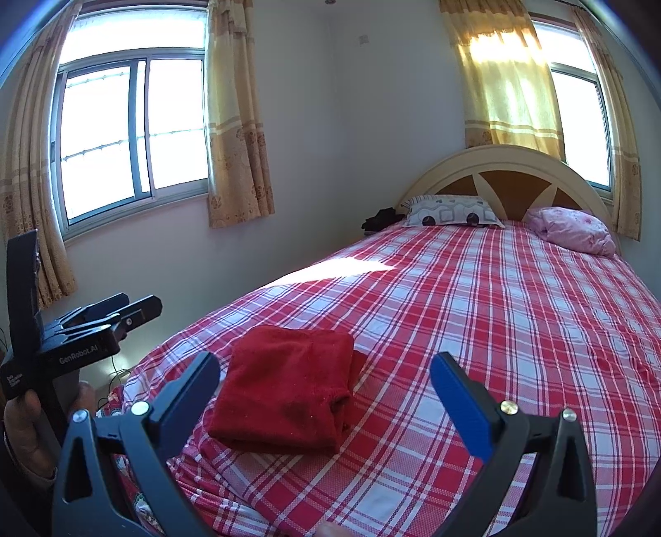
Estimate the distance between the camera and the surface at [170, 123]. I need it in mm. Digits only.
1037
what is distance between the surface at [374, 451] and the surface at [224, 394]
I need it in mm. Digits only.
218
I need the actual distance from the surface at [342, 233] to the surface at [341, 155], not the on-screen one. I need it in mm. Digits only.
718
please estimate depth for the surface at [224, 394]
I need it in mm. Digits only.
316
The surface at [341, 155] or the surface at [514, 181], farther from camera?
surface at [341, 155]
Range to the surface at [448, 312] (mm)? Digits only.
538
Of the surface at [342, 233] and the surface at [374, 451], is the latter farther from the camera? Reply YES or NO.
NO
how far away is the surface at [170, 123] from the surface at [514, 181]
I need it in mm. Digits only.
2220
